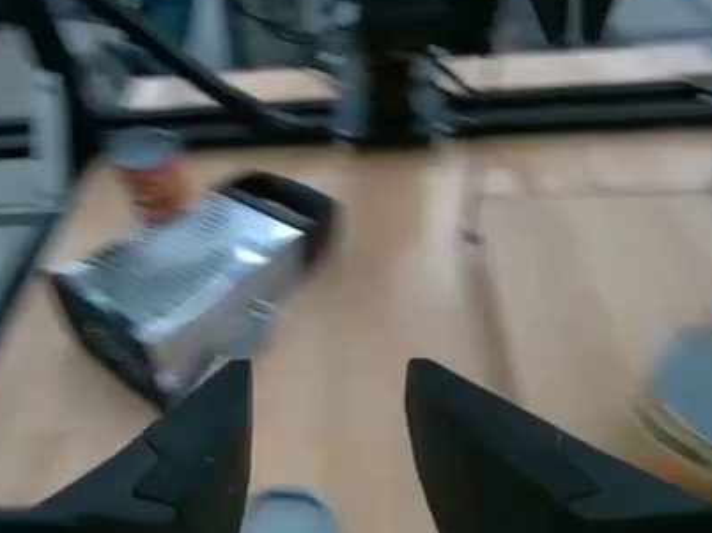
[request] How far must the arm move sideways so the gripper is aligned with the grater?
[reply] Left: 9.1 cm.
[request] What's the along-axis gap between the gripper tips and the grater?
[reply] 29.4 cm.
